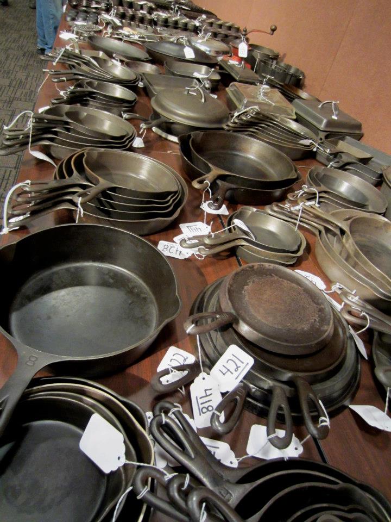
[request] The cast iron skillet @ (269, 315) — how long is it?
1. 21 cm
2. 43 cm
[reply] 1
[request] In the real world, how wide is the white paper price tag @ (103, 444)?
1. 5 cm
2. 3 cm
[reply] 1
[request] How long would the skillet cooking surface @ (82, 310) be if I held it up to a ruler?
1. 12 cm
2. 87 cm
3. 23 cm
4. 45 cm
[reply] 3
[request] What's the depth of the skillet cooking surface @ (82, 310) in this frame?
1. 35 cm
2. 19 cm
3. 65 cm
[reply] 3
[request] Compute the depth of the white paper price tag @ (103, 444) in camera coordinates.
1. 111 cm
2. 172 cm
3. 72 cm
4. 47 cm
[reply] 4
